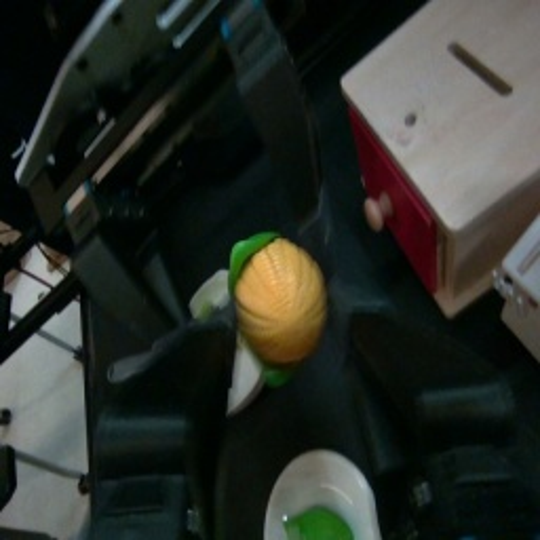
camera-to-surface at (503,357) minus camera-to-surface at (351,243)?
-8.7 cm.

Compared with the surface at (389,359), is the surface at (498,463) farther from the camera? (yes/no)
No.

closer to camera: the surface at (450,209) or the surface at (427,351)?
The surface at (427,351).

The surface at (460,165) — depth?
21.1 cm.

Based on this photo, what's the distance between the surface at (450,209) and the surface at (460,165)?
2.5 cm.

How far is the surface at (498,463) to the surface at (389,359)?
3.0 cm.

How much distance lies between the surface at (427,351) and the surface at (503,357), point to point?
20.9 cm.

